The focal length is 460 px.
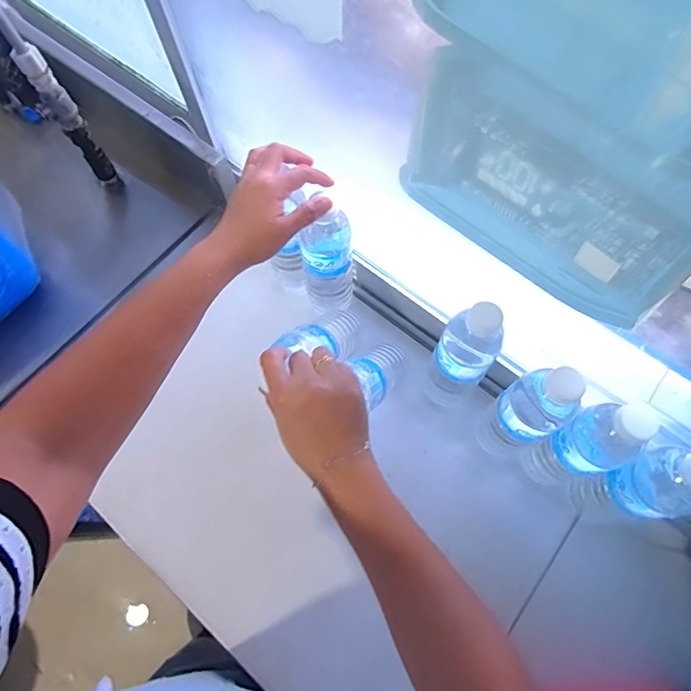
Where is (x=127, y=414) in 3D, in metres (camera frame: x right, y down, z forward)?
(-0.173, 0.055, 0.364)

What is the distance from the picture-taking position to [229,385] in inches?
24.26

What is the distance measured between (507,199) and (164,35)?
0.42 meters

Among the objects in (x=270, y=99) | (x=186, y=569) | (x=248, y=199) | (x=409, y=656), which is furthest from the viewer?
(x=186, y=569)

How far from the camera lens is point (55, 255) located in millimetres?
674

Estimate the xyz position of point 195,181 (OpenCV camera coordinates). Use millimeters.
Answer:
(-256, -280, 786)

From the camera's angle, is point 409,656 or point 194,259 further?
point 194,259

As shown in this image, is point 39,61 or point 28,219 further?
point 28,219

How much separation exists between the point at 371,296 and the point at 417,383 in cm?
13.7

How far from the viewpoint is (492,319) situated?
41.5 centimetres

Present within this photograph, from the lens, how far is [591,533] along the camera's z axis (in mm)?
535

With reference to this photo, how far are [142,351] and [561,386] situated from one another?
0.35 m

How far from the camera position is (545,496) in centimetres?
54.5

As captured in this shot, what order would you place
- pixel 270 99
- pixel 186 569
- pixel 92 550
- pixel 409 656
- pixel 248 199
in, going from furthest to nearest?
pixel 92 550
pixel 186 569
pixel 270 99
pixel 248 199
pixel 409 656

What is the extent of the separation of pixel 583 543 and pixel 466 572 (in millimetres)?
141

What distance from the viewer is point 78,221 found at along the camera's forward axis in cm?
68.2

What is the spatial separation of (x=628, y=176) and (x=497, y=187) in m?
0.09

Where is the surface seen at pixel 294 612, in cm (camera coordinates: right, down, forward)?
(-5.7, 30.0, 51.5)

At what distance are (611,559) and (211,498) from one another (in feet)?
1.56

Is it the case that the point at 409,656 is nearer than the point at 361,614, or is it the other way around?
the point at 409,656

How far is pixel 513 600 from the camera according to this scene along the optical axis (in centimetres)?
50.7

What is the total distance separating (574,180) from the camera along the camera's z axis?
0.31 m

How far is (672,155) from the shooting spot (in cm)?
25.3
